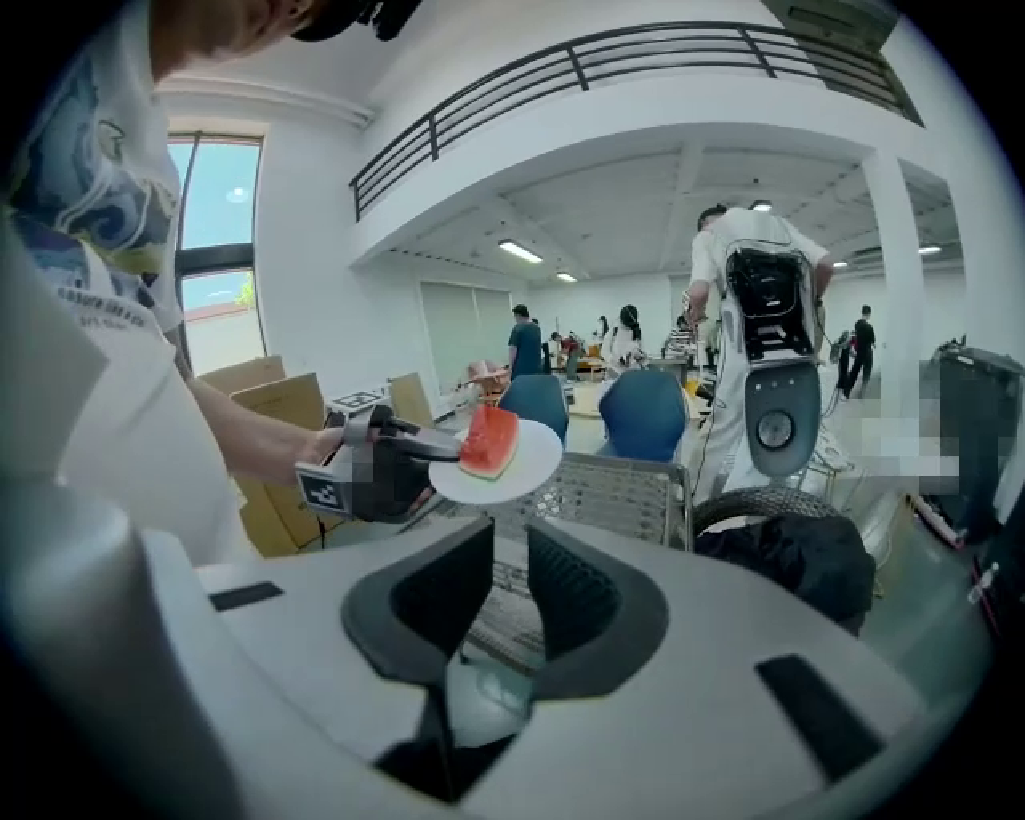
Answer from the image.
Ignore everything else; how wide is the watermelon? Answer: 0.056 m
Which is closer to the camera if you compare the table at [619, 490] and the plate? Answer: The plate
How far does the camera sit from the watermelon? Answer: 0.250 m
